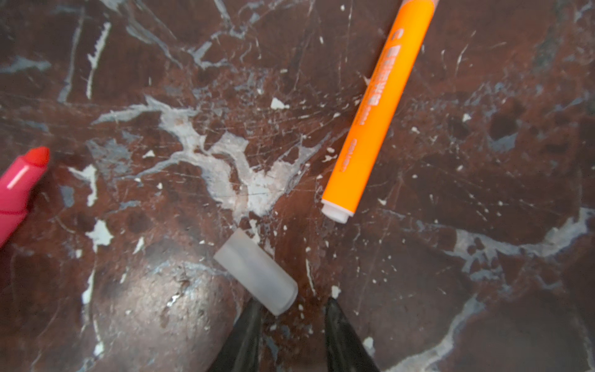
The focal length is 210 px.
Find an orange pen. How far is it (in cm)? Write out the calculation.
Pixel: (376, 109)
Endpoints: (362, 100), (394, 113)
Size in pixels = √((394 - 362)² + (113 - 100)²) = 35 px
True size ≈ 1.5 cm
Depth = focal length × true size / size in pixels = 210 × 1.5 / 35 = 9.0 cm
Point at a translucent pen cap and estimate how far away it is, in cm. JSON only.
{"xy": [256, 273], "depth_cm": 9.7}
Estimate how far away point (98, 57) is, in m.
0.090
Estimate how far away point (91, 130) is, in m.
0.090
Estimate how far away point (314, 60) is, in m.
0.101
